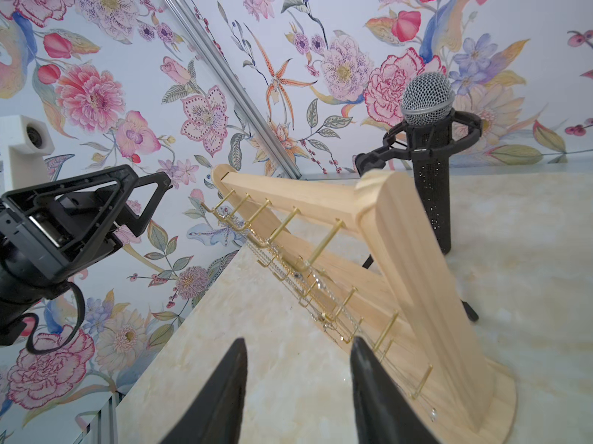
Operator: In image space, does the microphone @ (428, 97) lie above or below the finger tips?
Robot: Above.
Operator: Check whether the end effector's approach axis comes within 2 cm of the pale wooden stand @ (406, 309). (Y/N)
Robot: N.
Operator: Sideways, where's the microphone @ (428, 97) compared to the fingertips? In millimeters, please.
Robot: Right 129 mm.
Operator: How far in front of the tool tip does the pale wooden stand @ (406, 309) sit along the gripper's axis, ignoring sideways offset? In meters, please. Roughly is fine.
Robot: 0.03 m.
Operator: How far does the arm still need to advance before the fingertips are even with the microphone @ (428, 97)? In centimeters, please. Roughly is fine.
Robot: 21 cm.
